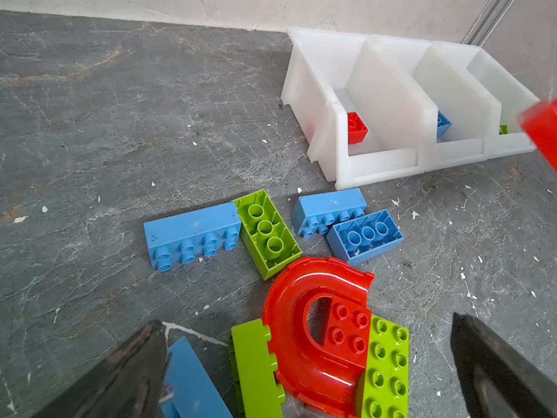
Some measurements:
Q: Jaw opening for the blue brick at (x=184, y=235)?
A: 1.2 inches
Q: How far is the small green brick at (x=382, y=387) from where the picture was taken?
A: 7.6 inches
